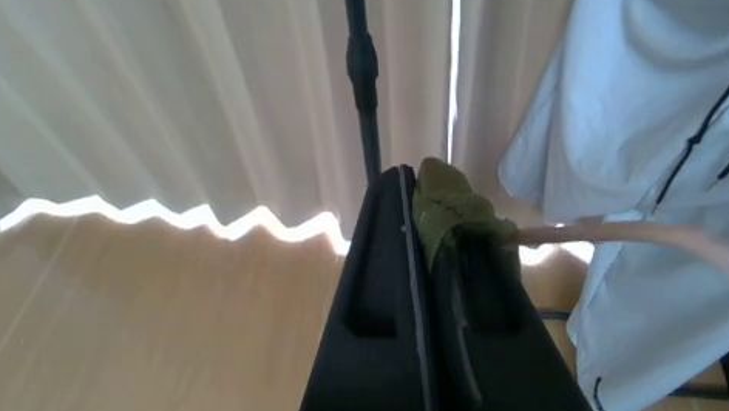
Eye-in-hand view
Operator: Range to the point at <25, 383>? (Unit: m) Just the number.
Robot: 1.28
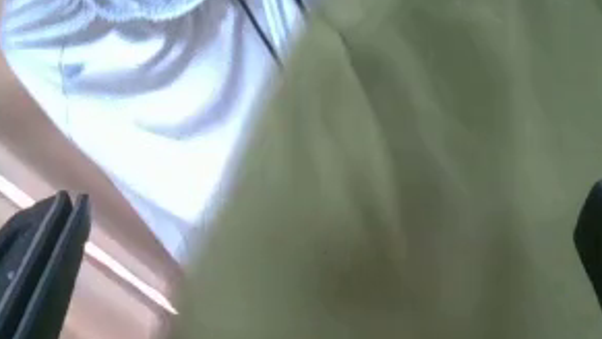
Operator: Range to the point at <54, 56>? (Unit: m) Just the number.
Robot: 0.65
